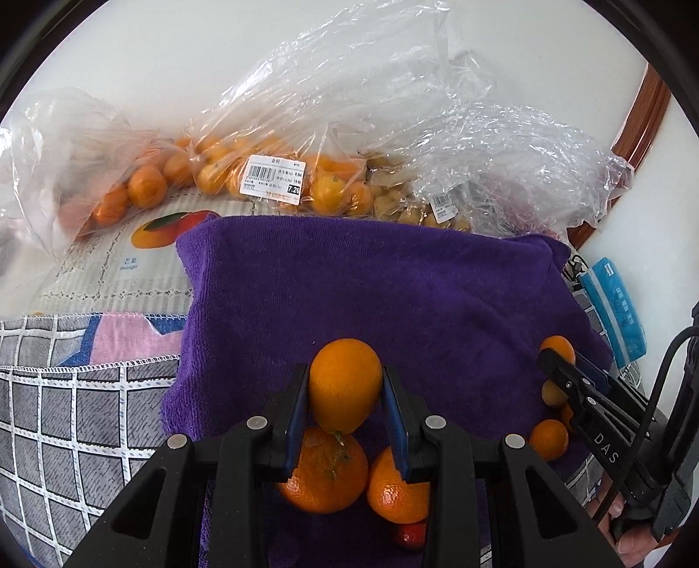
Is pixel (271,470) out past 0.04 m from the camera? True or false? true
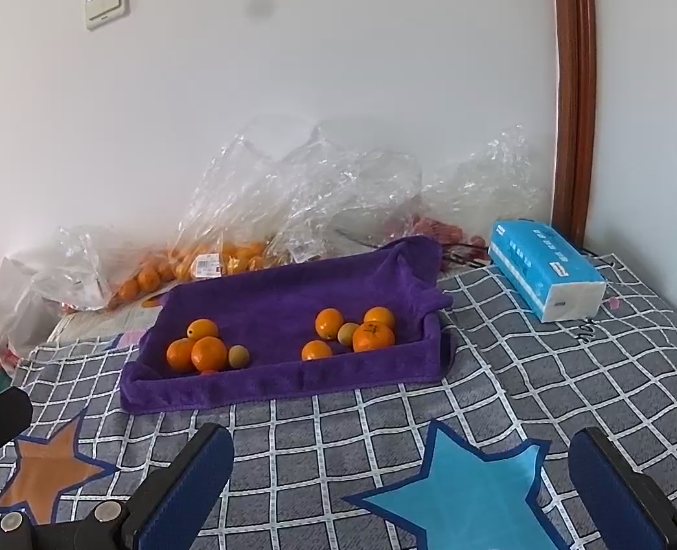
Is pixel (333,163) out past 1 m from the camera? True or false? false
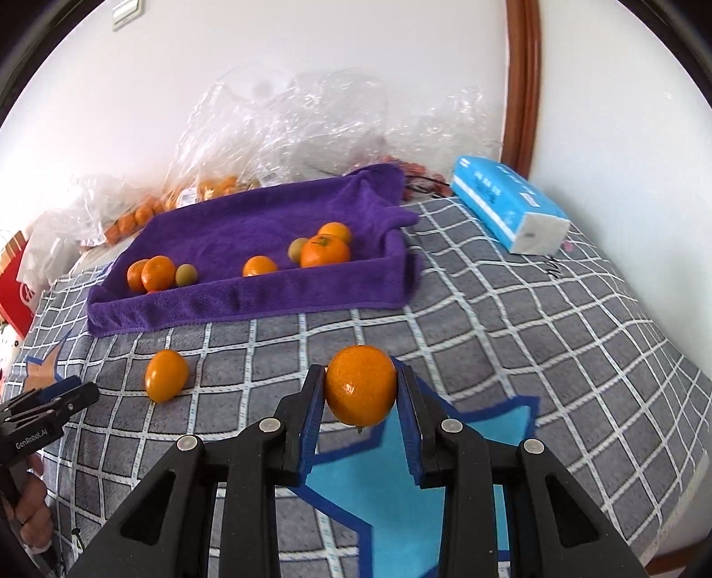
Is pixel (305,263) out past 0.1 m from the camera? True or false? true
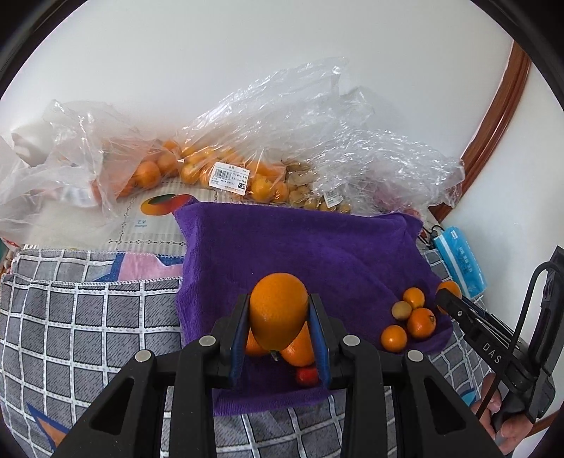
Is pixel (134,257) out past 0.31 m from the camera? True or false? false
